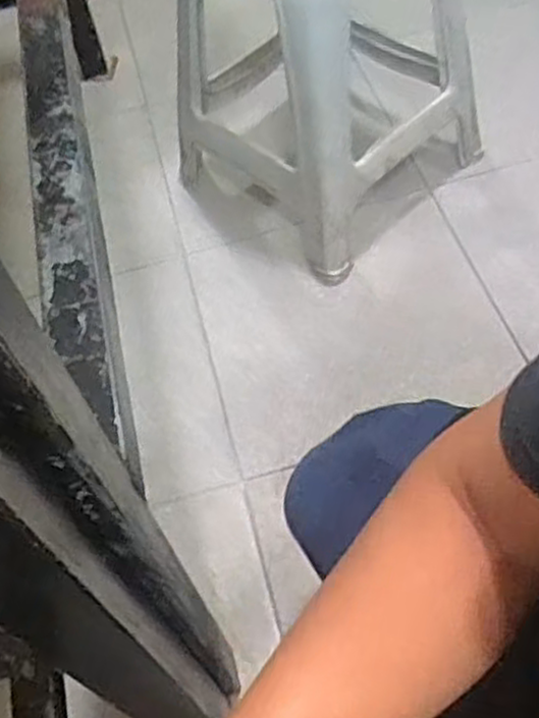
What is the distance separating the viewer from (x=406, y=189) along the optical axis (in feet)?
3.944

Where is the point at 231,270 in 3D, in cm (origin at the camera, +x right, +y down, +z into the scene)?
(-5.5, -13.0, 113.3)

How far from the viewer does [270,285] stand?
3.657 ft

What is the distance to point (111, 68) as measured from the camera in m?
1.478

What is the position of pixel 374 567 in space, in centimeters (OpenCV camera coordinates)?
(5.4, 10.8, 41.1)

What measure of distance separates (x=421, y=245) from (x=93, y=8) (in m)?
0.836

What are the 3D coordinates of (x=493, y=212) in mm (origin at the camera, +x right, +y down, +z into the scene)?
(331, -217, 1151)

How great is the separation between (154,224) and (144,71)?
382 millimetres

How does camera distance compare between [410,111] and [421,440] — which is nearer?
[421,440]

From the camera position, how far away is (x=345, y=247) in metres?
1.072

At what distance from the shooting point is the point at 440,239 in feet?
3.663

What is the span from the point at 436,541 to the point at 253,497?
57.5 centimetres

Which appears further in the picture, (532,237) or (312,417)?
(532,237)

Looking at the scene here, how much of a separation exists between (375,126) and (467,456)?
1.060 metres

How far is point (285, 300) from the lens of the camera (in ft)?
3.612

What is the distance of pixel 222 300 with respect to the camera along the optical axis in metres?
1.110

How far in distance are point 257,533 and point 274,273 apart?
37.9 centimetres

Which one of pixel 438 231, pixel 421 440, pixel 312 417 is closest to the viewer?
pixel 421 440

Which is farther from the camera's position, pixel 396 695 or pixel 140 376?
pixel 140 376

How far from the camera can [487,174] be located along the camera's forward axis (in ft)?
3.940

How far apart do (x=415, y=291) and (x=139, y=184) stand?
47.0 cm

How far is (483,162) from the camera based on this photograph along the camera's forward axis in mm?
1224

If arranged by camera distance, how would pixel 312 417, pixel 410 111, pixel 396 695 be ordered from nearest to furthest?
pixel 396 695
pixel 312 417
pixel 410 111
